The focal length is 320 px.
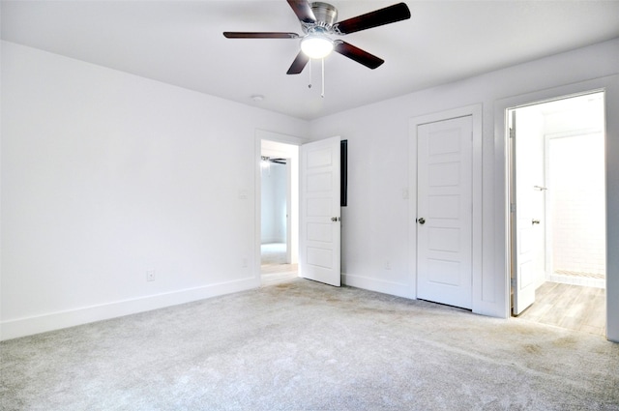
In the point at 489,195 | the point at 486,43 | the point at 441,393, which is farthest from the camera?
the point at 489,195

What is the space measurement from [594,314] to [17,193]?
557cm

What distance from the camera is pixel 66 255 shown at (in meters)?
2.93

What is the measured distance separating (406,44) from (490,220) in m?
1.91

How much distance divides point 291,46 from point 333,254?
9.05 feet

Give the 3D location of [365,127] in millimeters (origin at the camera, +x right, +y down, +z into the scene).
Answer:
(769, -1083, 4375)

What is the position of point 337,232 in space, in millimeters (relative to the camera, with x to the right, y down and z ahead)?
(387, 380, 4438)

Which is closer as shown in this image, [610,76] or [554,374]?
[554,374]

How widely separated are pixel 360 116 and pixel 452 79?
4.28 ft

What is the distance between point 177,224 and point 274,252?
4.37 meters

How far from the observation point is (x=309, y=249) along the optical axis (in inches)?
192

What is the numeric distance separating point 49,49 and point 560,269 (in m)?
6.83

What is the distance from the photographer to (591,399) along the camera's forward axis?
1797mm

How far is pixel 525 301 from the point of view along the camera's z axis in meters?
3.45

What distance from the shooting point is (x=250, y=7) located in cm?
219

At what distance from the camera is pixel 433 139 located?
3.69 m

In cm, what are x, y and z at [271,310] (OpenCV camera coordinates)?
(-41, 112, 337)

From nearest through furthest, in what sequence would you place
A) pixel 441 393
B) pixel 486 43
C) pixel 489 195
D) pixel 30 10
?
pixel 441 393 → pixel 30 10 → pixel 486 43 → pixel 489 195

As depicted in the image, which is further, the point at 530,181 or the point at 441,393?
the point at 530,181

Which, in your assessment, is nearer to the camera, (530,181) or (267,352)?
(267,352)

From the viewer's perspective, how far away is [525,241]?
3484 millimetres

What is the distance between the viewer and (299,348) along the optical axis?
2447mm

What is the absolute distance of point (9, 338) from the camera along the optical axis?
103 inches
